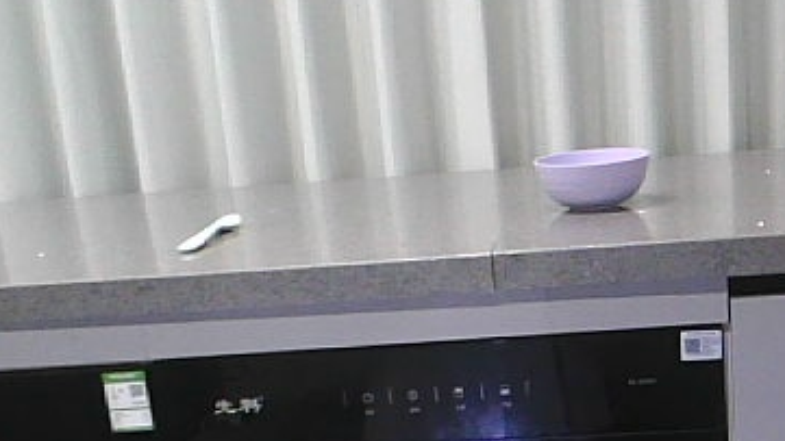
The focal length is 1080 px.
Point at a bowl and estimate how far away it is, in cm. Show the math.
Position in the image: (586, 179)
Edge pixels: (542, 179), (642, 179)
Span in pixels = 642 - 542 = 100 px
Actual span: about 11.9 cm
Distance from the camera = focal length * actual span / span in pixels = 1080 * 11.9 / 100 = 128.5 cm
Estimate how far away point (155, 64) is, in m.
1.675
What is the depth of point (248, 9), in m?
1.637
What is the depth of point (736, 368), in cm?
106.4
